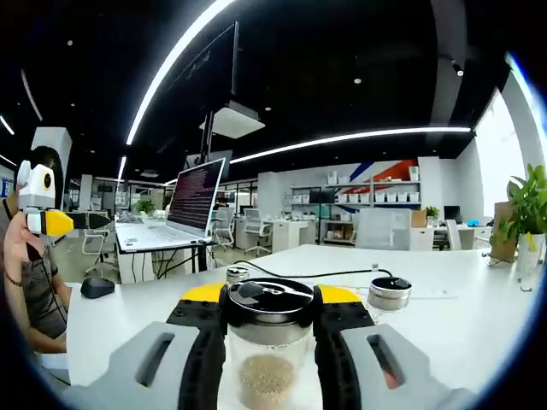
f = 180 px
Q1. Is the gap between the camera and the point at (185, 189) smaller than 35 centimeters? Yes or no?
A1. no

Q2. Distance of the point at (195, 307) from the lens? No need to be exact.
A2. 7 centimeters

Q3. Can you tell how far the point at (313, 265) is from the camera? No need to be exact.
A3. 66 centimeters

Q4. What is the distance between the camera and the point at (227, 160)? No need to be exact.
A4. 180 centimeters

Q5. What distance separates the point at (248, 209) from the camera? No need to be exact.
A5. 394 centimeters

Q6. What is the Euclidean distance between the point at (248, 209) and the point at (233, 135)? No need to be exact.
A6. 163 centimeters

